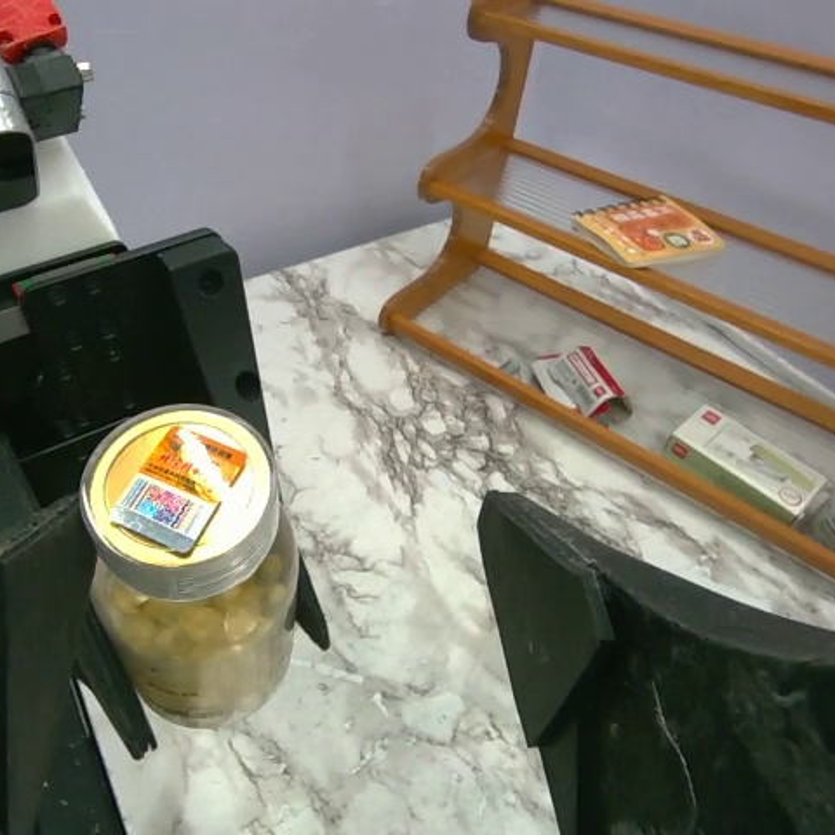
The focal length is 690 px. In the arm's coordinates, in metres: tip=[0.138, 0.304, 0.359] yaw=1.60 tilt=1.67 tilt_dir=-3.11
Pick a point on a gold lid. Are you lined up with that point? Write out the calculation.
Gold lid: pixel (239, 534)
Where the gripper would land, going straight down: (291, 546)
Error right in the image ≈ -0.009 m
Error up in the image ≈ -0.015 m
Image right, in the arm's axes = (cos(yaw), sin(yaw)) = (cos(1.60), sin(1.60)) = (-0.029, 1.000)
Image up, in the arm's axes = (-sin(yaw), cos(yaw)) = (-1.000, -0.029)
Move = error right × image right + error up × image up = -0.009 × (-0.029, 1.000) + (-0.015) × (-1.000, -0.029) = (0.015, -0.009) m
New position = tip + move = (0.138, 0.304) + (0.015, -0.009) = (0.153, 0.295) m
Distance to move = √(0.015² + (-0.009)²) = 0.017 m
Lined up (within 0.02 m)? 0.017 < 0.02, so yes
